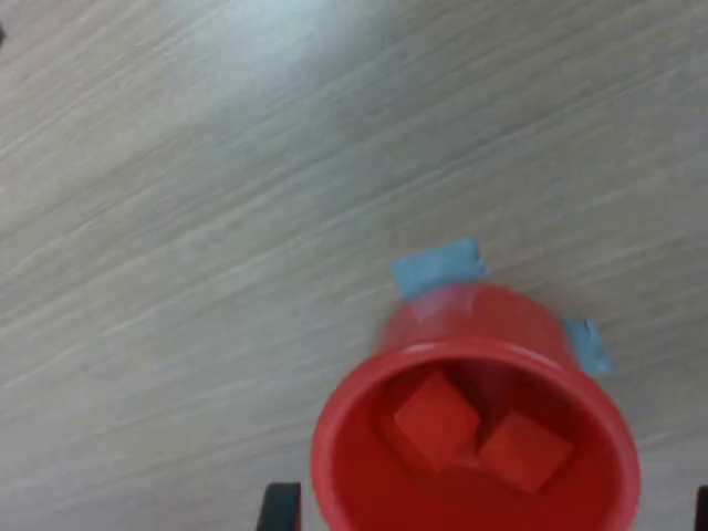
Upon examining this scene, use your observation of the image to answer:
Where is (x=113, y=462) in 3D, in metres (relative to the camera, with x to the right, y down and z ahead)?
(-0.111, 0.090, 0.315)

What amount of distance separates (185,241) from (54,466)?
13.7 cm

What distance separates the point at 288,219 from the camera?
260mm

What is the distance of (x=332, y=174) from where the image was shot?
9.89 inches

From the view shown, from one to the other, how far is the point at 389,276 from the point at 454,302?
0.04 meters

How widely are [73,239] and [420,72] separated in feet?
0.51

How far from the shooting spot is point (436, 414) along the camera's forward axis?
24.8 centimetres

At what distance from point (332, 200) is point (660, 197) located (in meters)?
0.12

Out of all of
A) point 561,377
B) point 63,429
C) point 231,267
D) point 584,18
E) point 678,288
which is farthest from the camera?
point 63,429

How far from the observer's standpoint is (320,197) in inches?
10.04

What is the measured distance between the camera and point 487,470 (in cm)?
27.0

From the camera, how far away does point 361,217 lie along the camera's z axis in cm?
25.5

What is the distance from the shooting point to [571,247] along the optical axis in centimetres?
24.4

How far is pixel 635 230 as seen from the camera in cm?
23.8

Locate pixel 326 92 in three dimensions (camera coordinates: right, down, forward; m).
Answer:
(-0.009, -0.062, 0.241)

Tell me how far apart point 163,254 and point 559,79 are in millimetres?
164

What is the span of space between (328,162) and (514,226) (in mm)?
72

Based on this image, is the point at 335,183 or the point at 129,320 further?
the point at 129,320

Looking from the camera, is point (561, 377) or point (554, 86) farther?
point (554, 86)

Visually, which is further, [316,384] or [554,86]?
[316,384]

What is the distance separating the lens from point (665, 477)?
26.8 cm

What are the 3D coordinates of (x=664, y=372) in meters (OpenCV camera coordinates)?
(0.116, 0.039, 0.254)

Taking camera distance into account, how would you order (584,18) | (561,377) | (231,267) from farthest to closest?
(231,267), (584,18), (561,377)
